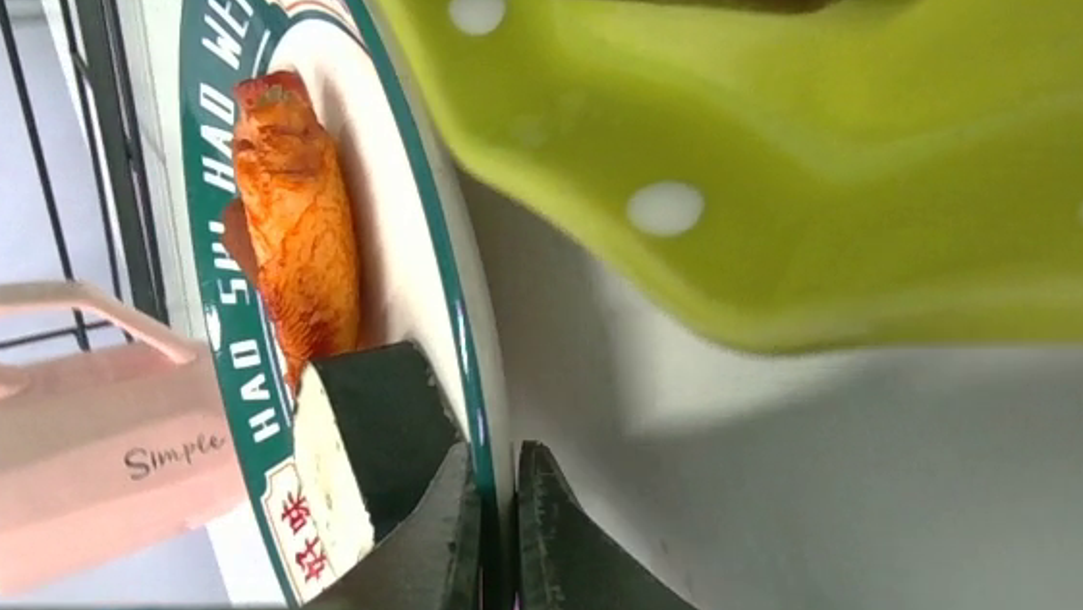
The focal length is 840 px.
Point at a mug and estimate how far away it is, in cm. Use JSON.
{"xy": [87, 441], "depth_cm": 28.5}
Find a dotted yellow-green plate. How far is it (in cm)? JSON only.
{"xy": [1002, 155], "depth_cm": 6.9}
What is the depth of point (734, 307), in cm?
7.7
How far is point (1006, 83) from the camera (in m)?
0.07
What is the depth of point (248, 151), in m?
0.18
